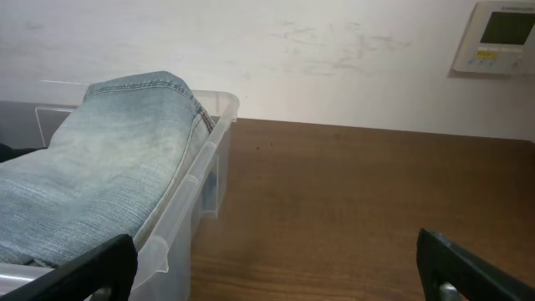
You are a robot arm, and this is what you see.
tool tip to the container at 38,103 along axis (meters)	0.292
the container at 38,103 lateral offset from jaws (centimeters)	left by 31.8
